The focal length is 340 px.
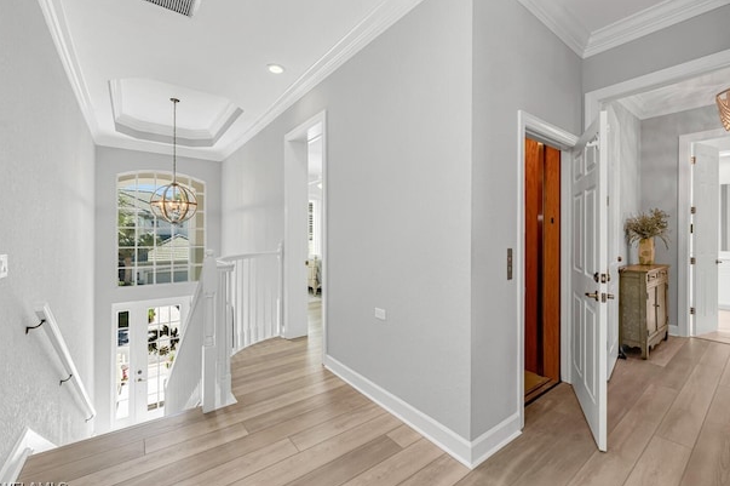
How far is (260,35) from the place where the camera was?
2.80m

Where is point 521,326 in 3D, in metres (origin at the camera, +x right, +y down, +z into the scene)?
(1.02, 0.54, 2.18)

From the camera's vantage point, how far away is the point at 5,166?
5.79 ft

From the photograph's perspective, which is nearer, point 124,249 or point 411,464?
point 411,464

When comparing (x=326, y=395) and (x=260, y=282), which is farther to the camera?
(x=260, y=282)

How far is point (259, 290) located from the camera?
3.95 metres

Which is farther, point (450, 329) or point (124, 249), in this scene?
point (124, 249)

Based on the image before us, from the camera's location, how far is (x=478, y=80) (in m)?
1.90

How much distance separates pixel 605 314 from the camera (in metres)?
1.98

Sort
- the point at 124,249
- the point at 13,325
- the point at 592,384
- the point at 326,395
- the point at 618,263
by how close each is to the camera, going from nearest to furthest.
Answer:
the point at 13,325
the point at 592,384
the point at 326,395
the point at 618,263
the point at 124,249

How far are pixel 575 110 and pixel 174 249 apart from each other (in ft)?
21.9

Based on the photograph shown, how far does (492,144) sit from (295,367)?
2.53 m

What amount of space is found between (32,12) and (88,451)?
2.63 meters

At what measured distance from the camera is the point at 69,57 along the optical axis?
3023 mm

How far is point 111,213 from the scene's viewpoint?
19.3 feet

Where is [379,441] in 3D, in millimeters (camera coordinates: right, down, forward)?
(90, 1215, 2061)

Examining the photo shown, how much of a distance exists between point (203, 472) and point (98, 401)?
5128 mm

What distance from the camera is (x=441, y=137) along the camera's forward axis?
6.70 feet

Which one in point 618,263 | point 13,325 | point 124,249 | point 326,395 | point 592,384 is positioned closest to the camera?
point 13,325

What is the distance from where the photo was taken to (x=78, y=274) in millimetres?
3919

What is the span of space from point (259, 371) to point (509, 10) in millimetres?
3350

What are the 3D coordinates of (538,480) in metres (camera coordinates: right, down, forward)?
(0.90, 1.23, 1.72)

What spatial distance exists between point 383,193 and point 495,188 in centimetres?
82
